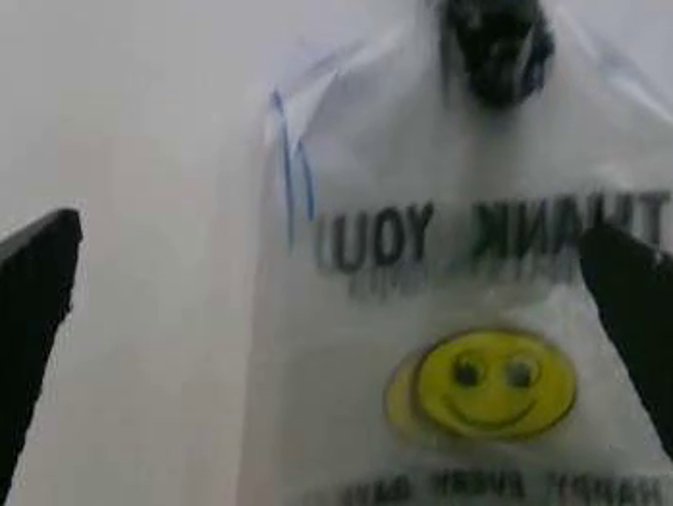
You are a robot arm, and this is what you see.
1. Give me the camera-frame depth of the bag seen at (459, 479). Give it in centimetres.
44.9 centimetres.
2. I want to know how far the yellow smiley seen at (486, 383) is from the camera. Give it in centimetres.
44.3 centimetres.
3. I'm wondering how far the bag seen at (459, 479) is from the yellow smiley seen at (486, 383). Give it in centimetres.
5.6 centimetres.
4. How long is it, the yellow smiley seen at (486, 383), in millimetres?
131 millimetres.
